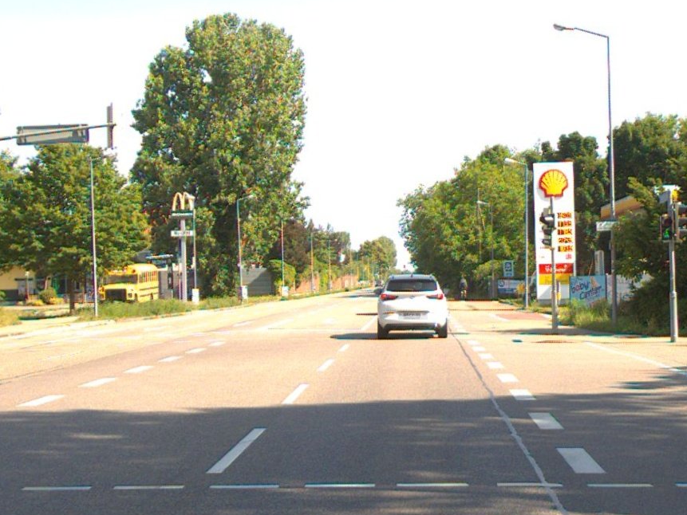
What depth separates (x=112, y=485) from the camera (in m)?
10.1

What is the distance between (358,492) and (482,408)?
6097mm

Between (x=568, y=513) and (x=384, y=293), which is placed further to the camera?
(x=384, y=293)

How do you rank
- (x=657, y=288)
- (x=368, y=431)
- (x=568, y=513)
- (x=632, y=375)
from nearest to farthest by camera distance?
(x=568, y=513)
(x=368, y=431)
(x=632, y=375)
(x=657, y=288)

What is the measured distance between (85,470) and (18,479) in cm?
60

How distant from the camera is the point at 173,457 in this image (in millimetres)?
11512

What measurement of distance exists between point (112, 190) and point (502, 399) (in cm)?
5876

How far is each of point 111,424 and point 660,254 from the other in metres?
24.4

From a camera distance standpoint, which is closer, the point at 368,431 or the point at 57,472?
the point at 57,472

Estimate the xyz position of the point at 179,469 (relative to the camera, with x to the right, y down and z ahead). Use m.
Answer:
(-1.36, 1.69, 10.90)

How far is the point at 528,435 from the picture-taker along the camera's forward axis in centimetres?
1270

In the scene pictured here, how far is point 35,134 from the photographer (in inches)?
1446

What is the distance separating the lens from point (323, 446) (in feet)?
40.2

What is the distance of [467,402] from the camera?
1613 cm

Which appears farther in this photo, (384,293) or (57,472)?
(384,293)

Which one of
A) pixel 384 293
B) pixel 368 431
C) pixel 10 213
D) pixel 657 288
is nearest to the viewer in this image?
pixel 368 431

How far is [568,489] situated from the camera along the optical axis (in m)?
9.42

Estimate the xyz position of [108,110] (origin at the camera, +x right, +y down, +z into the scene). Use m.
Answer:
(-6.48, -3.89, 36.50)

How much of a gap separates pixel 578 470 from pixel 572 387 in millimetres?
7667

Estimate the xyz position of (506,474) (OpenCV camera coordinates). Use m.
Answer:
(1.31, 1.66, 10.25)

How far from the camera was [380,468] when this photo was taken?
10623 mm

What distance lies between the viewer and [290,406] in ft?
53.0

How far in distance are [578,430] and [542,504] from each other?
14.5 feet
